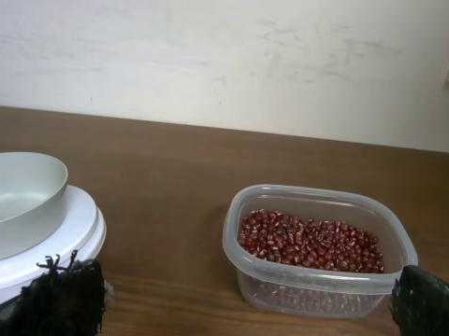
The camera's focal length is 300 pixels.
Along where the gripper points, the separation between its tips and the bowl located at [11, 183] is 0.199 m.
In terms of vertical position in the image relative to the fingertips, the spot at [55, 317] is further down.
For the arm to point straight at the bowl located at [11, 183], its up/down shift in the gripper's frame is 0.071 m down.
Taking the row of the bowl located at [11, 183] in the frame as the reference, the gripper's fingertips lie below it.
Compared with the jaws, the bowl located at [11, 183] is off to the left.
